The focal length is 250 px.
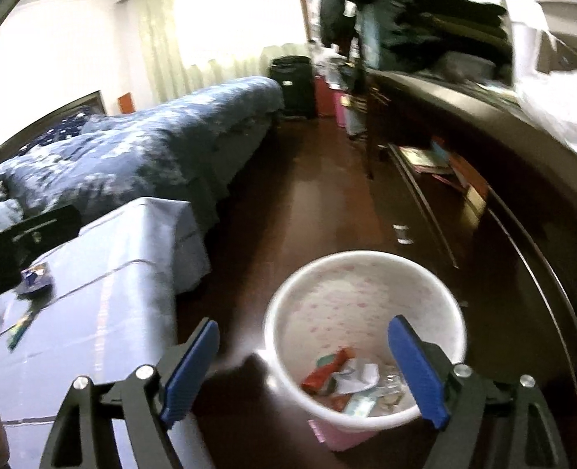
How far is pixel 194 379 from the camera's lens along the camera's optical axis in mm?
76

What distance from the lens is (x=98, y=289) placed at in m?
0.223

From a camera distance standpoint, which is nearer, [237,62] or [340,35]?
[340,35]

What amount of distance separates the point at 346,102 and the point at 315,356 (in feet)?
6.245

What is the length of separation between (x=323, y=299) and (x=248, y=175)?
1.355m

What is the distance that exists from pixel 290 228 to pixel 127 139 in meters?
0.744

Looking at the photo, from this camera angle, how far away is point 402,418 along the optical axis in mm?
156

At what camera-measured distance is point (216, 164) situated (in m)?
0.950

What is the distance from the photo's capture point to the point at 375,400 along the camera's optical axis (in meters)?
0.340

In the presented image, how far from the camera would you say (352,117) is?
182.4 cm

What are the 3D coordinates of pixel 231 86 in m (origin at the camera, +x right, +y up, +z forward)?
(-0.305, 0.771, 1.135)

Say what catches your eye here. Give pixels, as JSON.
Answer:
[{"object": "long dark cabinet", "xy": [530, 234]}]

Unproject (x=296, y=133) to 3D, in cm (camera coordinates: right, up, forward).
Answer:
(6.0, 93.8, 221.5)

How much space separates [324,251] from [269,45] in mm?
2629

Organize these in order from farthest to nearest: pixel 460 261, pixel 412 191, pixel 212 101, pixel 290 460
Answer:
pixel 212 101 → pixel 412 191 → pixel 290 460 → pixel 460 261

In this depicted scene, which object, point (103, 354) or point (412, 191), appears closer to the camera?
point (103, 354)

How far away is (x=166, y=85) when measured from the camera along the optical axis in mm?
2631

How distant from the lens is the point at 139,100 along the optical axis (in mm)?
2619
